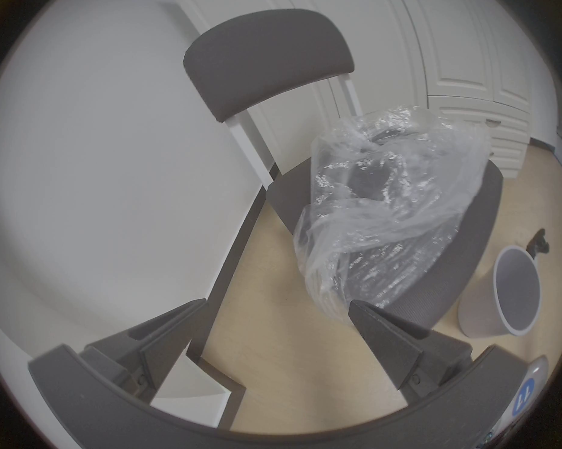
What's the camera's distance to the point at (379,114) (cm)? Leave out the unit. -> 23.1
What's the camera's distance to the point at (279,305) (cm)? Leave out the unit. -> 59.7
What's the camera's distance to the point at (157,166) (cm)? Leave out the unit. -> 48.7
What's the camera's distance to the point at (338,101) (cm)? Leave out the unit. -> 52.7
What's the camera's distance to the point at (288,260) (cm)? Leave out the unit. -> 72.5
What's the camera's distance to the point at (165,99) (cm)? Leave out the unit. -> 47.7
